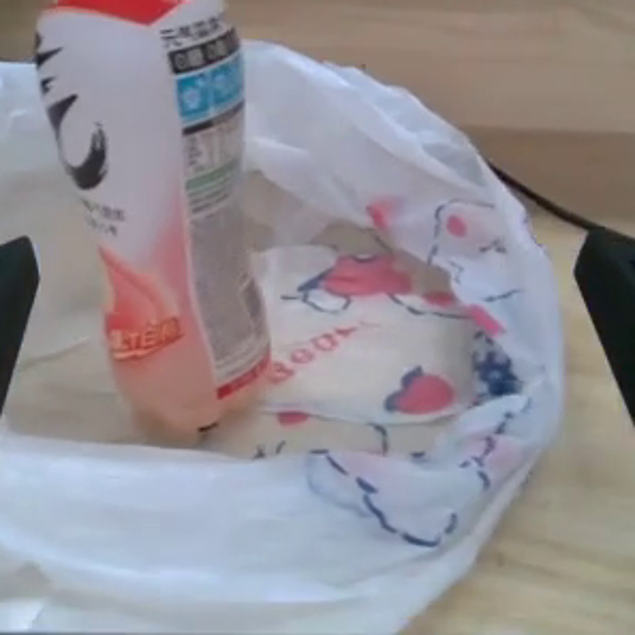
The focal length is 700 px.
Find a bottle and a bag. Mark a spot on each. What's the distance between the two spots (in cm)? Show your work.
Bottle: at (137, 41), depth: about 19.6 cm
Bag: at (302, 529), depth: about 21.5 cm
Difference across the image: about 15.1 cm
Depth difference = 21.5 - 19.6 = 1.9 cm
Total distance = sqrt(difference across the image^2 + depth difference^2) = sqrt(15.1^2 + 1.9^2) = 15.2 cm
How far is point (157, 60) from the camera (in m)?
0.198
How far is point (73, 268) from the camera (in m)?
0.367
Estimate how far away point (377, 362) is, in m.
0.315
